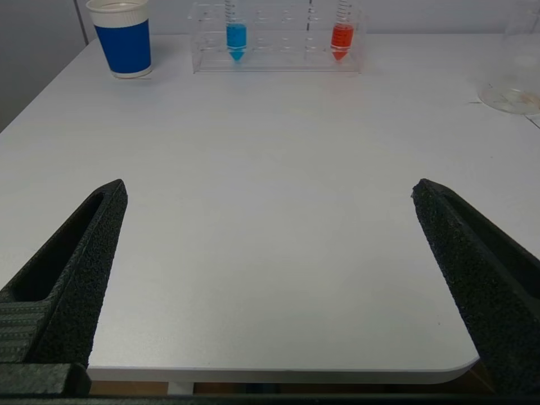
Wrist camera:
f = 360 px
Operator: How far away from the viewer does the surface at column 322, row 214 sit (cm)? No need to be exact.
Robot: around 30 centimetres
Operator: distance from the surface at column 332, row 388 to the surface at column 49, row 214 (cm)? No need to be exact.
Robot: around 26 centimetres
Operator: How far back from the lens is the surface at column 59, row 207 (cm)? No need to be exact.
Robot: around 30 centimetres
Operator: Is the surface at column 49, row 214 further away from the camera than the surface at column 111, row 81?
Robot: no
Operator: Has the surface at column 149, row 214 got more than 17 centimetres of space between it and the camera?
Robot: yes
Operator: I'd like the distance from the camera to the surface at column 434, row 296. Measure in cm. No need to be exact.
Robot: around 25 centimetres
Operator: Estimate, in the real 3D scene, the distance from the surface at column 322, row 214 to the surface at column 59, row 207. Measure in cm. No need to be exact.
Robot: around 22 centimetres
